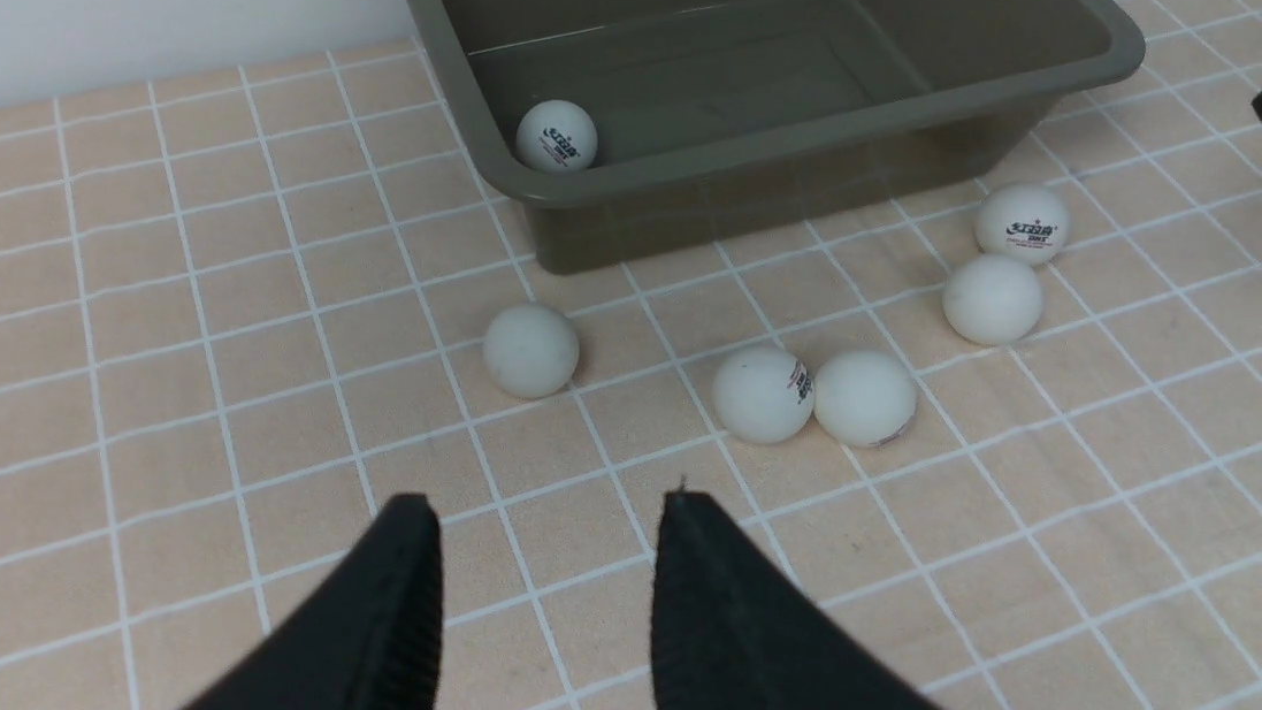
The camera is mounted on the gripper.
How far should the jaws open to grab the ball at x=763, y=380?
38 mm
